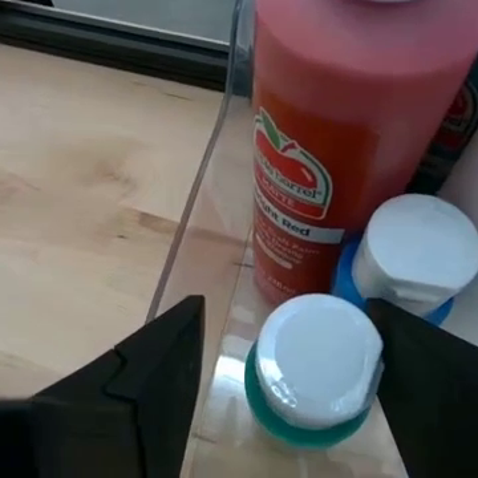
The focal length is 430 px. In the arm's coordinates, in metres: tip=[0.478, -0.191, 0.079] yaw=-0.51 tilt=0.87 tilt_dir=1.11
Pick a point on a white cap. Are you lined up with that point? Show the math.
White cap: pixel (312, 365)
Spot straight below the gripper: (287, 314)
Error right in the picture ≈ 0.004 m
Error up in the picture ≈ -0.016 m
Picture right, in the arm's axes = (cos(yaw), sin(yaw)) = (cos(-0.51), sin(-0.51)) = (0.873, -0.488)
Picture up, in the arm's axes = (-sin(yaw), cos(yaw)) = (0.488, 0.873)
Move = error right × picture right + error up × picture up = 0.004 × (0.873, -0.488) + (-0.016) × (0.488, 0.873) = (-0.004, -0.016) m
Goal = tip + move = (0.478, -0.191) + (-0.004, -0.016) = (0.474, -0.207) m
Distance to move = √((-0.004)² + (-0.016)²) = 0.016 m
Lined up (within 0.02 m)? 0.016 < 0.02, so yes
